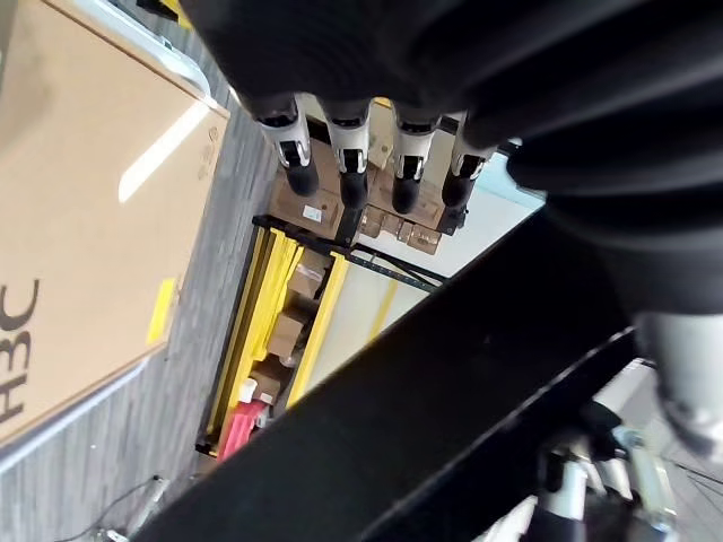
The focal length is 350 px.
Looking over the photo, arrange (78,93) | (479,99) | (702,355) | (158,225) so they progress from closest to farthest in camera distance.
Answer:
(479,99)
(702,355)
(78,93)
(158,225)

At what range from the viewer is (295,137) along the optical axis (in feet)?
0.401

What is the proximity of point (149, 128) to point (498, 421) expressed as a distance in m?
0.437

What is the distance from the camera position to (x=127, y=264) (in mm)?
417

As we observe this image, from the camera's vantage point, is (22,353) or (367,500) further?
(22,353)

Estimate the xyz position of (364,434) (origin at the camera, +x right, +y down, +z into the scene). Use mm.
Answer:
(-2, 50, 124)

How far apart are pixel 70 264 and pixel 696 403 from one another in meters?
0.452

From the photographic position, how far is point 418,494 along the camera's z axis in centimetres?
12.0

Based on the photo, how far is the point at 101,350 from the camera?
426 mm

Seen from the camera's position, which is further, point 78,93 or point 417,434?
point 78,93

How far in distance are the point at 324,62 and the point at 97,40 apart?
1.139 feet

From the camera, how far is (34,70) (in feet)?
0.827

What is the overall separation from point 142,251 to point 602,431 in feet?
1.616

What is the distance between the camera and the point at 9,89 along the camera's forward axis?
244 millimetres

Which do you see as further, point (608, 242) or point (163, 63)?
point (163, 63)

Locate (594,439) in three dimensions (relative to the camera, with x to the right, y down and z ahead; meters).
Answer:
(0.123, 0.081, 0.195)

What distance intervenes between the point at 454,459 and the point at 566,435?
10.5cm

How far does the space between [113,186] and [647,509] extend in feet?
1.598

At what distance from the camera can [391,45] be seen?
0.061 metres

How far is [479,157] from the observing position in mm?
144

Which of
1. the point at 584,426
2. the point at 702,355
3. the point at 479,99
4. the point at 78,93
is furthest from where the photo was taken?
the point at 78,93

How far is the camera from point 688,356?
92mm

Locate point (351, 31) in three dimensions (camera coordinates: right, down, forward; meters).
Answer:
(-0.003, -0.045, 0.061)
